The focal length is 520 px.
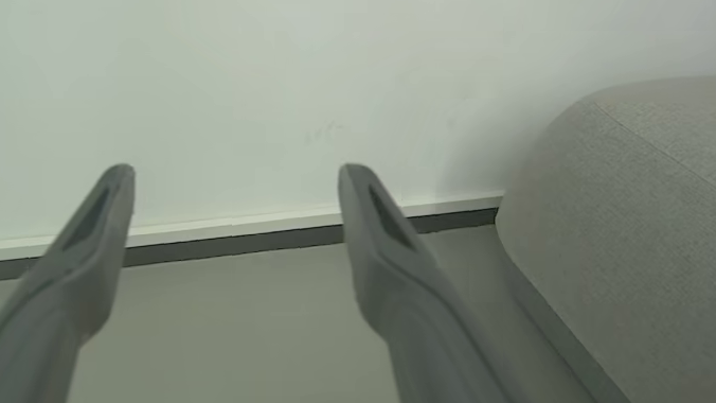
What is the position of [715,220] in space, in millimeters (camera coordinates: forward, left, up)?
(517, -304, -14)

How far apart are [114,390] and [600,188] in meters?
0.575

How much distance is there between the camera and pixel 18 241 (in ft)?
1.982

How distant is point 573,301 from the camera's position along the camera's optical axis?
0.622 metres

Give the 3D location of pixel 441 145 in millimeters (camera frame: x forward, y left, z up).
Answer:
(781, -116, 81)

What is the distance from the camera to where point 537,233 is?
659 millimetres

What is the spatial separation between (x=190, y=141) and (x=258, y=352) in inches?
11.10

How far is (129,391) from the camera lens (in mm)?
571

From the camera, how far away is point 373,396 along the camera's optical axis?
65.2 cm

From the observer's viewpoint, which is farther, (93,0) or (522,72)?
(522,72)

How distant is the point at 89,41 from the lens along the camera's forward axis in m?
0.489

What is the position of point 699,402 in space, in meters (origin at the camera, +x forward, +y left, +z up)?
(0.521, -0.290, -0.173)

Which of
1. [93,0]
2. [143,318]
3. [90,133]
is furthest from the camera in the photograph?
[143,318]

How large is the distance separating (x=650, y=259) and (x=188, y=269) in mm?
544

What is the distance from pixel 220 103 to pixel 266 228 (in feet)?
0.706

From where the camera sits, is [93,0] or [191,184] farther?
[191,184]

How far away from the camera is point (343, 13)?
0.590m

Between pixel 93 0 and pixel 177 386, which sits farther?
pixel 177 386

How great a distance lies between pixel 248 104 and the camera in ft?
2.020

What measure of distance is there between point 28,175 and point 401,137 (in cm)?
49.5

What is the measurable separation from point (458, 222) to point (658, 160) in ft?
1.125

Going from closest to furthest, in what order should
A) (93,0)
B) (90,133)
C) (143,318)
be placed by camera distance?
(93,0) → (90,133) → (143,318)

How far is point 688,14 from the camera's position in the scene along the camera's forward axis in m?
0.793
